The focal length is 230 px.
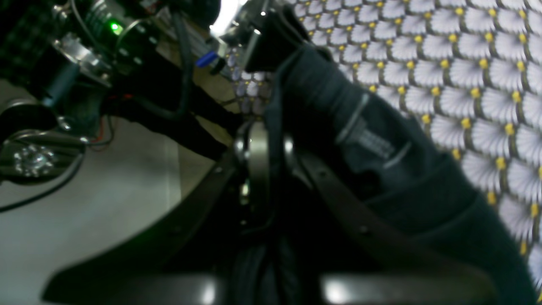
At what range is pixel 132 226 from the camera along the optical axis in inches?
46.64

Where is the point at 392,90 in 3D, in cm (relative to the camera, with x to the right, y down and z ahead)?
(12.1, -6.3, 23.1)

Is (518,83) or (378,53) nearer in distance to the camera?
(518,83)

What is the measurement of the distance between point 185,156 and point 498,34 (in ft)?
5.30

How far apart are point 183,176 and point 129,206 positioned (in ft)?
1.25

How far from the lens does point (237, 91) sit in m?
0.36

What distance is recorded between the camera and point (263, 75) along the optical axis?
0.34 meters

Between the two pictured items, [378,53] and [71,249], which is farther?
[71,249]

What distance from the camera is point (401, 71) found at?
231 mm

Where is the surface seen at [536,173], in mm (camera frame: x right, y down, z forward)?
(183, 15, 157)

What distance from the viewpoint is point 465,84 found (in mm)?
197

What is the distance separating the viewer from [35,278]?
0.84 metres

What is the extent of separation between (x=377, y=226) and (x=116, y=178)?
147.5 centimetres

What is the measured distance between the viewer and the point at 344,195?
0.07 meters

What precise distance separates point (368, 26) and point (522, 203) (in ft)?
0.72

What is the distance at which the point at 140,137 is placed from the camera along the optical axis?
1.50 meters

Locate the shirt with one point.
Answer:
(381, 170)

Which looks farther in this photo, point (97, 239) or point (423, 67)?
point (97, 239)
